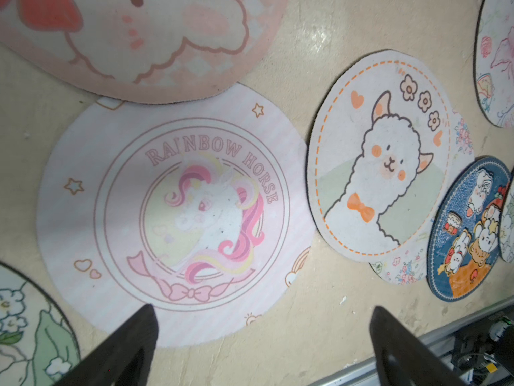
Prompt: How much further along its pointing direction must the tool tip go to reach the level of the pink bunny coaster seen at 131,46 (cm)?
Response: Approximately 7.8 cm

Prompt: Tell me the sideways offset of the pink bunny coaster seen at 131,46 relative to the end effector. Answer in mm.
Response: Left 76 mm

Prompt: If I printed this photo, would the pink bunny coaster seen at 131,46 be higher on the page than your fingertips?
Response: Yes

